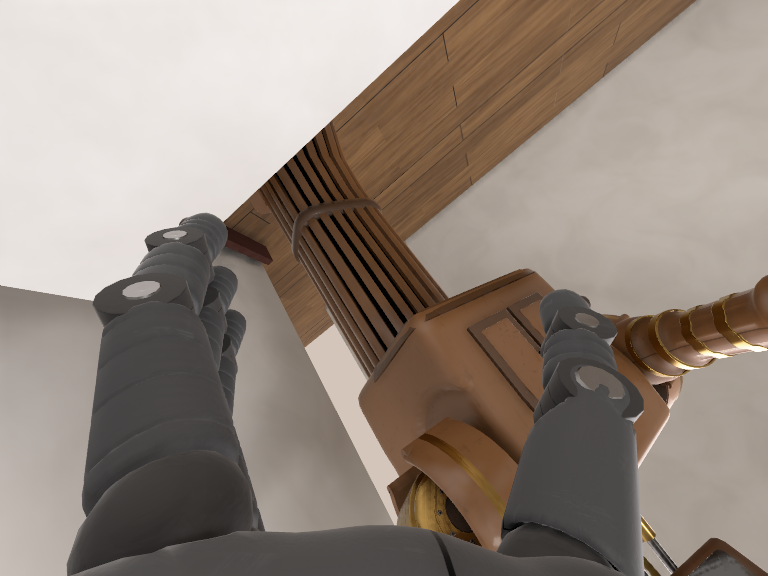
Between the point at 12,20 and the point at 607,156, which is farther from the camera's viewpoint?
the point at 607,156

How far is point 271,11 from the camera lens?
265 millimetres

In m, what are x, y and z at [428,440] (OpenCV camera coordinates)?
(0.052, 0.178, 0.359)

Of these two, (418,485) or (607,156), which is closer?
(418,485)

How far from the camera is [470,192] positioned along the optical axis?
246.2 centimetres

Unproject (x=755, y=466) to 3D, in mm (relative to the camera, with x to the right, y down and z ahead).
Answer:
(1868, 898, 1547)

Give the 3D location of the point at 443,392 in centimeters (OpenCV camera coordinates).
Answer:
(8.5, 14.9, 43.7)

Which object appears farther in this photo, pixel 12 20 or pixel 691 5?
pixel 691 5

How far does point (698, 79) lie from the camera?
6.762 feet

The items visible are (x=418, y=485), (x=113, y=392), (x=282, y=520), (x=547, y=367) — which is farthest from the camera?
(x=282, y=520)

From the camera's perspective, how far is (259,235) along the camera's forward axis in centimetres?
167.8

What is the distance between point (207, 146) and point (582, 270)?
228.1cm

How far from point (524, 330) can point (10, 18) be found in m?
0.587

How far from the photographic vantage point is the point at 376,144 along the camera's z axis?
1632 mm

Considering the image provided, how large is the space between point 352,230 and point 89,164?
20.84 inches

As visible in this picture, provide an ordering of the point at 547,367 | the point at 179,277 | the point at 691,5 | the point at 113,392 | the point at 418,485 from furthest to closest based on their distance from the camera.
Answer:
1. the point at 691,5
2. the point at 418,485
3. the point at 547,367
4. the point at 179,277
5. the point at 113,392

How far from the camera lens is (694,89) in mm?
2055

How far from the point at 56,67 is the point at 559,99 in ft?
9.078

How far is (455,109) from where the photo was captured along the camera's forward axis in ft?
5.724

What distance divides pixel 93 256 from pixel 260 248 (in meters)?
1.391

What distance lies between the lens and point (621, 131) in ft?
7.082

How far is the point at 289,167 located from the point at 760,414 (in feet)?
8.261

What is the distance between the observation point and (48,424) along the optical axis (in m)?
0.554
